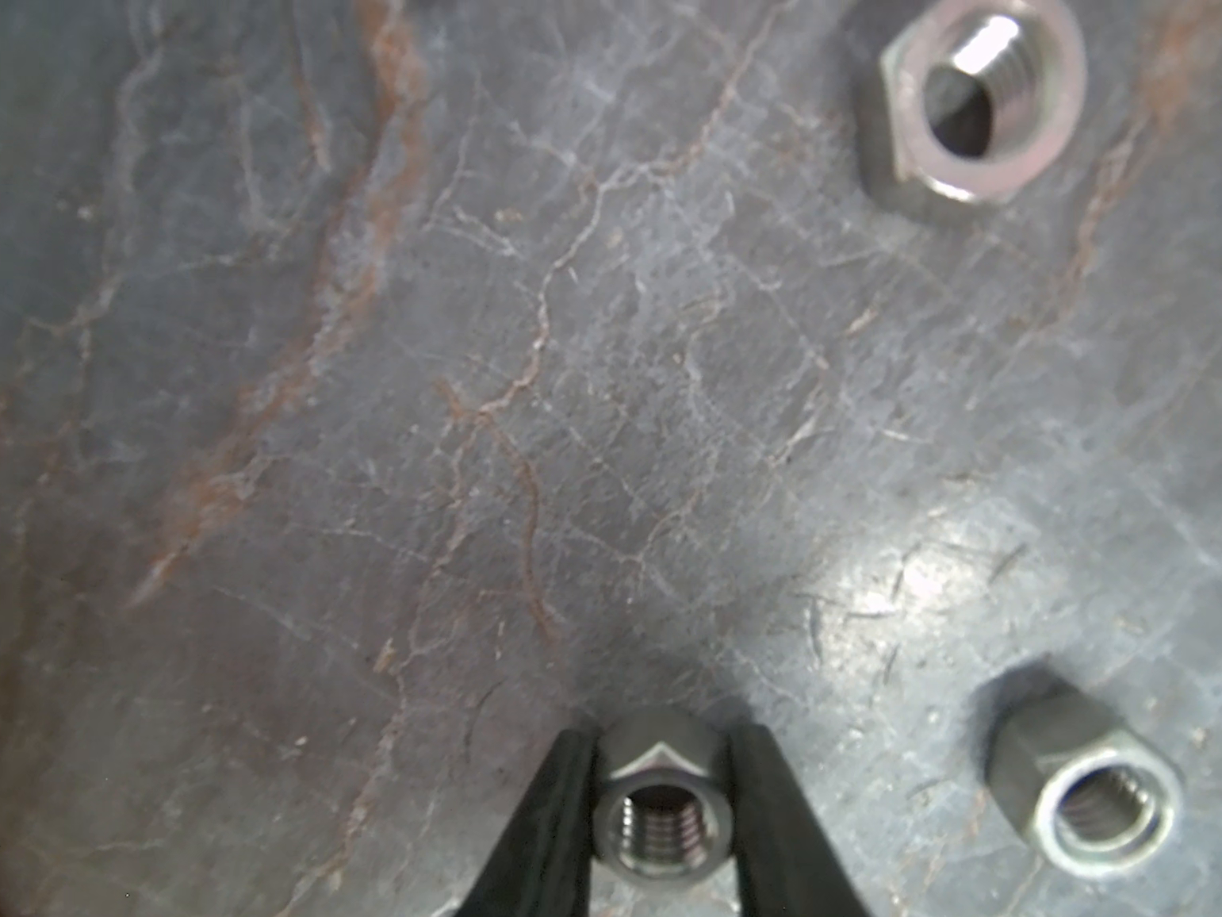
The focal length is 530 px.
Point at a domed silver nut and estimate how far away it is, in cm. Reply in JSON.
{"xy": [1084, 784], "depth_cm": 9.4}
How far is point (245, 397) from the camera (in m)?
0.09
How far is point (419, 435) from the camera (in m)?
0.09
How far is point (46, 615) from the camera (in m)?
0.09
